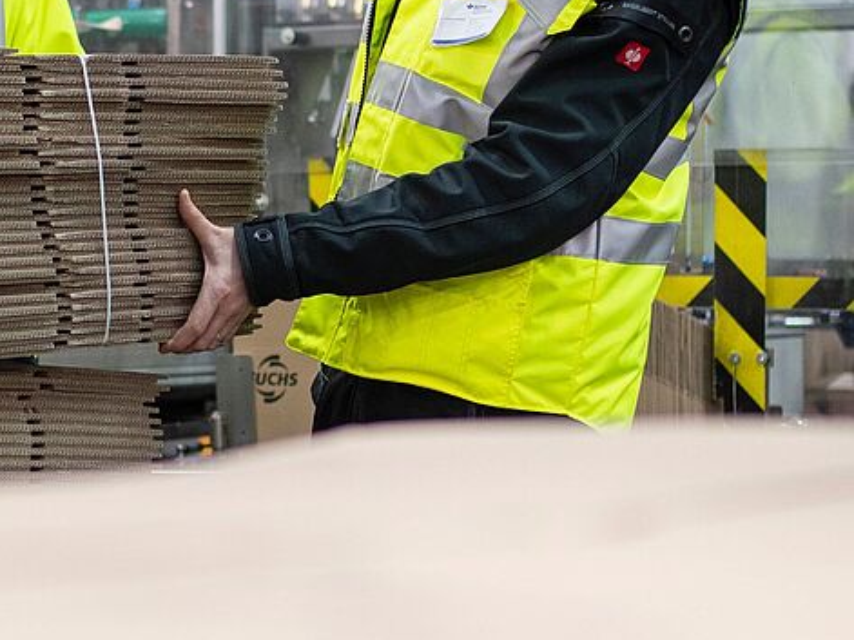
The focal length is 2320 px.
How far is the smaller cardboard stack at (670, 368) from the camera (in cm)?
539.1
